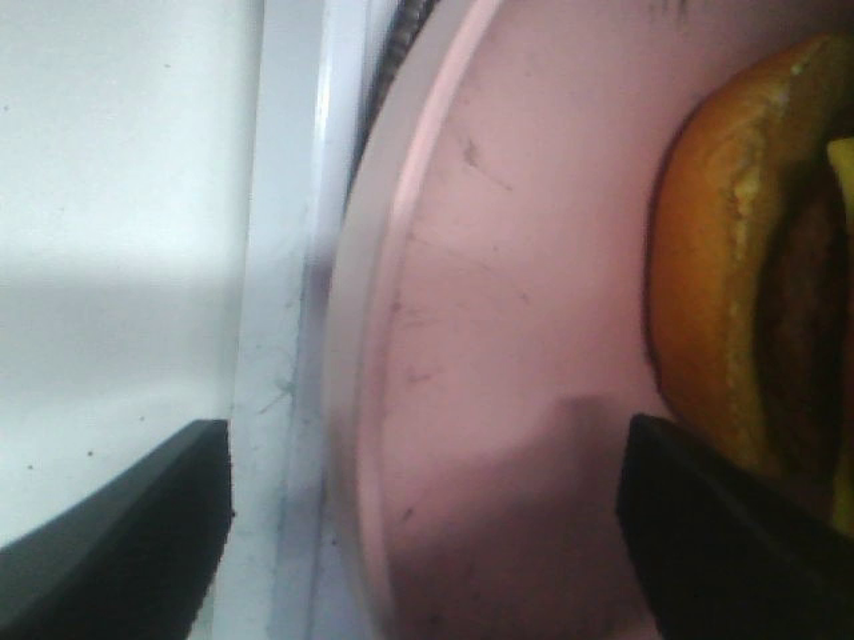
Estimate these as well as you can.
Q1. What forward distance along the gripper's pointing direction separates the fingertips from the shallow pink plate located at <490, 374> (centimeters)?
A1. 1.6 cm

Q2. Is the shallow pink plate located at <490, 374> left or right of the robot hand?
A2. right

